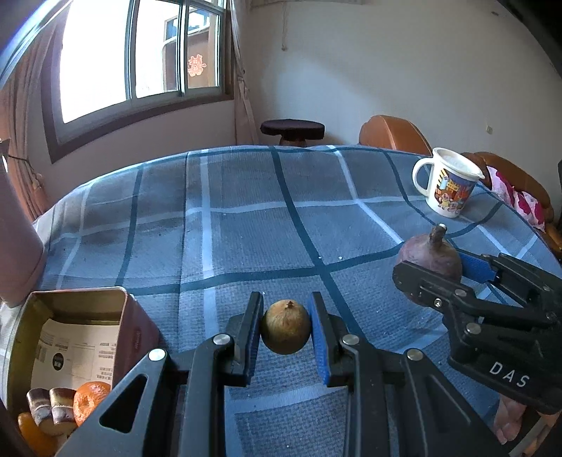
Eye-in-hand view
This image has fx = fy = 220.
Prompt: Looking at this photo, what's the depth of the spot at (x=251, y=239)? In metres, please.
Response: 0.218 metres.

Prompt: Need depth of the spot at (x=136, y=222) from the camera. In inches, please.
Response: 8.9 inches.

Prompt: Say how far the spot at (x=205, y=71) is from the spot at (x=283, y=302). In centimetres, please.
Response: 225.2 centimetres.

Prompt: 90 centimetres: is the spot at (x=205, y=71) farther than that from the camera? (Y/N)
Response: Y.

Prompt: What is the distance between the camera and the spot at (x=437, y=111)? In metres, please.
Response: 1.554 metres.

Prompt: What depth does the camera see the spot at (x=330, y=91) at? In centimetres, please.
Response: 183.4 centimetres.

